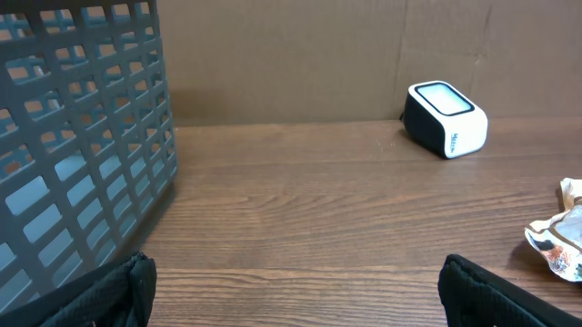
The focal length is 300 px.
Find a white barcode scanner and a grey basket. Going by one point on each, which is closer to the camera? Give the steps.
White barcode scanner: pixel (443, 118), depth ≈ 45.0 cm
Grey basket: pixel (87, 153), depth ≈ 22.7 cm
Comparison: 22.7 < 45.0
Answer: grey basket
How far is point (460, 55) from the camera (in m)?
0.545
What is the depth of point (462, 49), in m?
0.539
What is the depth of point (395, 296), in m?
0.268
